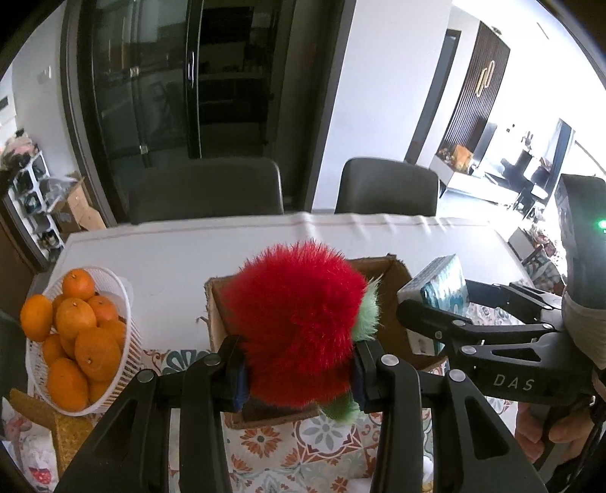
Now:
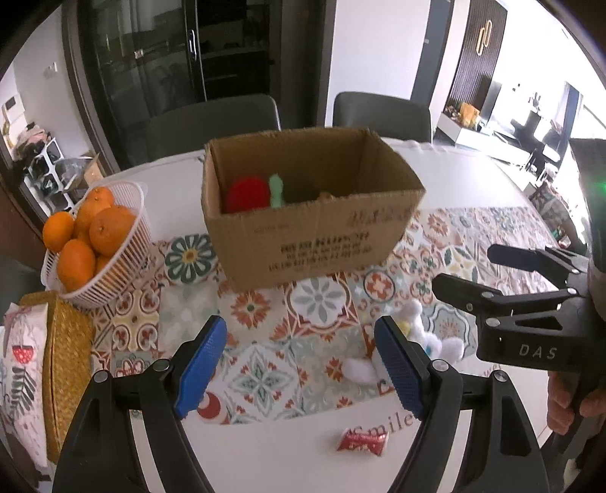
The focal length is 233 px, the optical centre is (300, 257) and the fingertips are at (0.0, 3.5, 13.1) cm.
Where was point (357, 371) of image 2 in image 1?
[360, 490]
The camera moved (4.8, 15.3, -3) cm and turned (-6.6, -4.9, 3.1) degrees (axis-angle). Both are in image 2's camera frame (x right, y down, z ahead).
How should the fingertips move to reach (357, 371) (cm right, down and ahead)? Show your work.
Match in image 1: (360, 490)
Lens distortion: too large to triangulate
Depth by eye ≈ 23.6 cm
Right of the camera ≈ 6.5 cm
Down from the camera ≈ 12.9 cm
From the fingertips = (right, down, depth) − fingertips = (6.5, 12.9, 23.6) − (0.0, 3.5, 13.1) = (6.5, 9.4, 10.5) cm
Between the fingers? no
